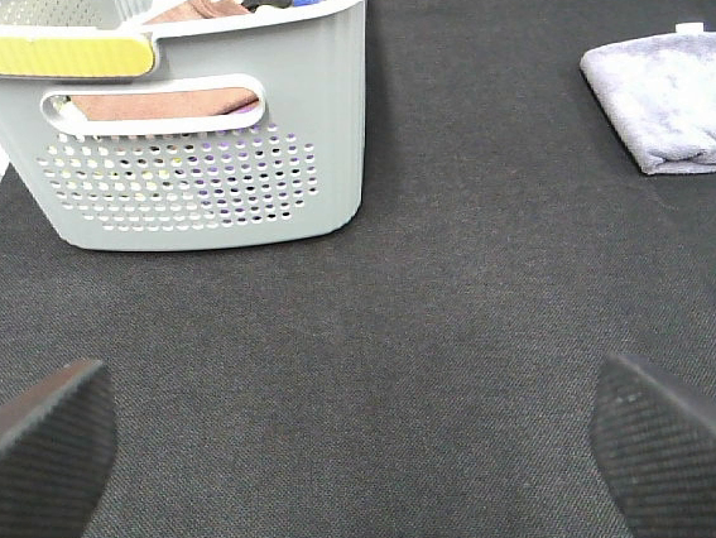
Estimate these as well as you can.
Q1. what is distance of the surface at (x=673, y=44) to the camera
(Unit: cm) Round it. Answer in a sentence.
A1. Along the camera's viewing axis, the surface at (x=673, y=44) is 53 centimeters out.

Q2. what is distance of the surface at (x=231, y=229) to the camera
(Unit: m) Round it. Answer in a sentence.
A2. The distance from the camera to the surface at (x=231, y=229) is 0.42 meters.

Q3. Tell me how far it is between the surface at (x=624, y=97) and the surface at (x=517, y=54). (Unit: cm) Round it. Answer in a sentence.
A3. Between the surface at (x=624, y=97) and the surface at (x=517, y=54), the distance is 12 centimeters.

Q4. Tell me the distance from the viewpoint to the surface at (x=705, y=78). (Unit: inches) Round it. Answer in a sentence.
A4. The camera is separated from the surface at (x=705, y=78) by 20 inches.

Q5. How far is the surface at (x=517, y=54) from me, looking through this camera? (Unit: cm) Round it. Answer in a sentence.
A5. The surface at (x=517, y=54) has a depth from the camera of 58 centimeters.

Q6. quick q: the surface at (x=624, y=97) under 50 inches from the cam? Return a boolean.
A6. true

